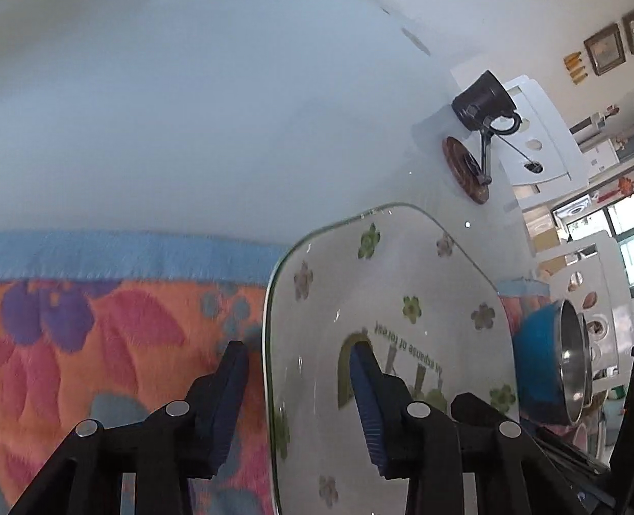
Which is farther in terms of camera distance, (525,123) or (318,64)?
(525,123)

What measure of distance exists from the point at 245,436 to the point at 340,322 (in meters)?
0.066

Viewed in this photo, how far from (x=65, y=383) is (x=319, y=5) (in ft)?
1.543

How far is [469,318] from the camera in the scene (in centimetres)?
18.8

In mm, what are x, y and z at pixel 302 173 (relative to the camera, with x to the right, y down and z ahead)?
(-8, -50, 181)

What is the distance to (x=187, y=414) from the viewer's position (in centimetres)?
7.0

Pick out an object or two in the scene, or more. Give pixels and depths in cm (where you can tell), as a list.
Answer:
- white table (148,107): 13.8 cm
- square glass plate (383,317)
- floral cloth (46,347): 7.6 cm
- black mug (485,97): 38.1 cm

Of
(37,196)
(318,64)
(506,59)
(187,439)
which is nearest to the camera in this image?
(187,439)

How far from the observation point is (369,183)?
213 mm

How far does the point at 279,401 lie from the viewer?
91 millimetres

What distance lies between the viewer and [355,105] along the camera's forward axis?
250 mm

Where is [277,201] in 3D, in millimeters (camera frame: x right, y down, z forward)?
(-21, -29, 162)

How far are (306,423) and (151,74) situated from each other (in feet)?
0.664

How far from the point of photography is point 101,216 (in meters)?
0.108

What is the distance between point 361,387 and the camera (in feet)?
0.309

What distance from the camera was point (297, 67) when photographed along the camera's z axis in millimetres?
227

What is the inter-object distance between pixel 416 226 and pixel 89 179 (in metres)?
0.168

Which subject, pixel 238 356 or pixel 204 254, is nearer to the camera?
pixel 238 356
